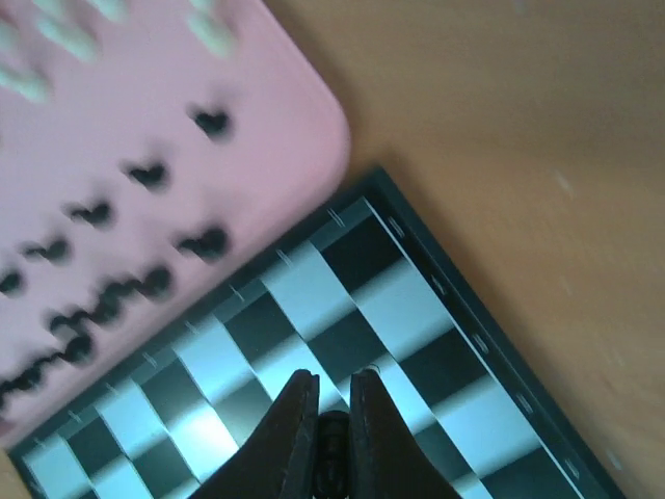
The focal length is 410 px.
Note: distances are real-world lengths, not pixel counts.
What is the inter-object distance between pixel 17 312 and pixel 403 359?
0.24m

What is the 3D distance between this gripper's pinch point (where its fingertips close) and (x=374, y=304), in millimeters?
96

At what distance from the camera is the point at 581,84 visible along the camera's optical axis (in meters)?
0.18

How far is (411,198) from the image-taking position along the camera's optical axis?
19.9 cm

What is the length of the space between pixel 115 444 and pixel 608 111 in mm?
300

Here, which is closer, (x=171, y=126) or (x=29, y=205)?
(x=171, y=126)

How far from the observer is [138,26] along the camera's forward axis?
8.85 inches

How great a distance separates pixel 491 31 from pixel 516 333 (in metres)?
0.14

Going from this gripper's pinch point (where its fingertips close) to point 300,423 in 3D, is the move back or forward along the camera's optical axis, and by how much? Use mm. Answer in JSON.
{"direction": "back", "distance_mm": 28}

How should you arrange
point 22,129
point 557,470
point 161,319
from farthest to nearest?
point 22,129, point 161,319, point 557,470

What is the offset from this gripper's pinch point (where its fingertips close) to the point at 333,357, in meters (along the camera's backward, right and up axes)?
(-0.099, -0.001, -0.018)

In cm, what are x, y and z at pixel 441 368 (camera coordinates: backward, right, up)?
(-18.3, 4.9, -5.4)

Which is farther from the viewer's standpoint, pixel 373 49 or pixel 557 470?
pixel 373 49

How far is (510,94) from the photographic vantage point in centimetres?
18.7

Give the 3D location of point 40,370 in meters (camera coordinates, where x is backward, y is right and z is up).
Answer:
(-0.248, -0.181, -0.075)

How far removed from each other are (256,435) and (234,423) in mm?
160

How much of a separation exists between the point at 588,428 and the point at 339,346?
12.1 cm

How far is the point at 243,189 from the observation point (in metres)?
0.21

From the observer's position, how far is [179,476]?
0.709 ft

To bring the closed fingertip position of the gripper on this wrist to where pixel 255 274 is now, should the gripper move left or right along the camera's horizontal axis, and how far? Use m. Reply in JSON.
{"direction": "left", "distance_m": 0.039}

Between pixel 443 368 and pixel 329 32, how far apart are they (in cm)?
17.2

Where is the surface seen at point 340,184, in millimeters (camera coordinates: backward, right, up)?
(-202, 4, 32)

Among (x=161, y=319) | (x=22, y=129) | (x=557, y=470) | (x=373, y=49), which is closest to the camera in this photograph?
(x=557, y=470)

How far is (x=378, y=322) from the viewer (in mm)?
189

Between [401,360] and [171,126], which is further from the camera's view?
[171,126]

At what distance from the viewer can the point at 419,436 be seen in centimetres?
18.7

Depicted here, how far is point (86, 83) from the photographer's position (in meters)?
0.23
